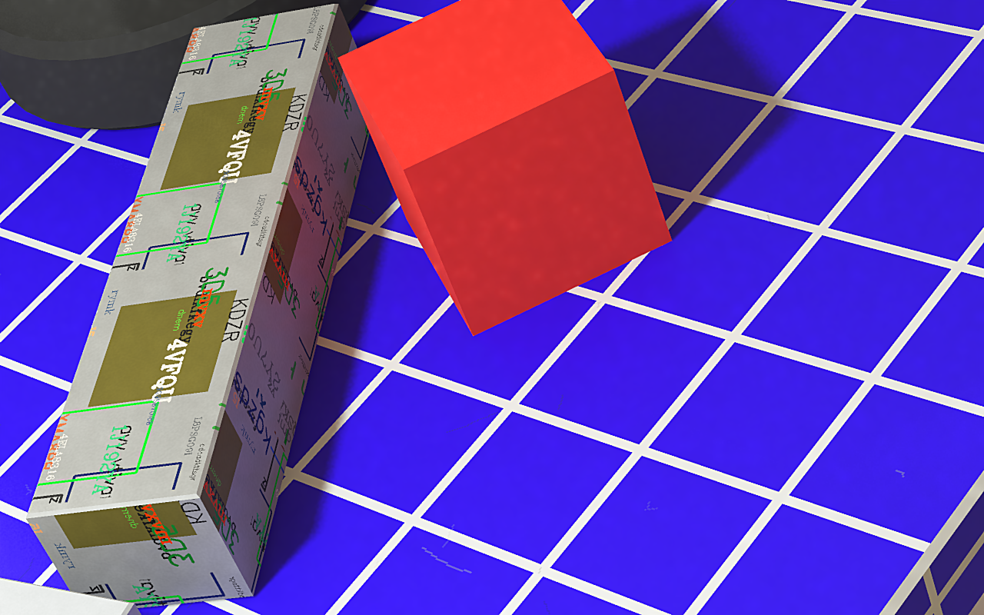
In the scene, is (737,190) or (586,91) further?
(737,190)

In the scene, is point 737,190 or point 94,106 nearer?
point 737,190

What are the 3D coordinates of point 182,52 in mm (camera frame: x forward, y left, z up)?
(777, 92, 76)

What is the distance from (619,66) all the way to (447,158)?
0.117m

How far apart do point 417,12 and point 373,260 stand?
0.114 meters

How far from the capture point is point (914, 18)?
0.725m

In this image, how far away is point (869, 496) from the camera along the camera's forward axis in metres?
0.600

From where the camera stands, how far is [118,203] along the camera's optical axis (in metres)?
0.775

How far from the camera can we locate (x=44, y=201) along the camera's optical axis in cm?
78.8

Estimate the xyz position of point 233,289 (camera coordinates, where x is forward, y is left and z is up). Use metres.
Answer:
(0.666, 0.066, 0.005)

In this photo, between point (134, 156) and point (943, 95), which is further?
point (134, 156)

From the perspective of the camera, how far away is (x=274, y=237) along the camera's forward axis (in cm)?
68.0

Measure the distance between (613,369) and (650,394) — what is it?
0.050ft

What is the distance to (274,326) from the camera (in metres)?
0.672

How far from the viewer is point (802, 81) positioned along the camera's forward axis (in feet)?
2.361

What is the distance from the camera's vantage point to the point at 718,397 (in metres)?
0.639

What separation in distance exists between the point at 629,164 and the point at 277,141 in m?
0.102
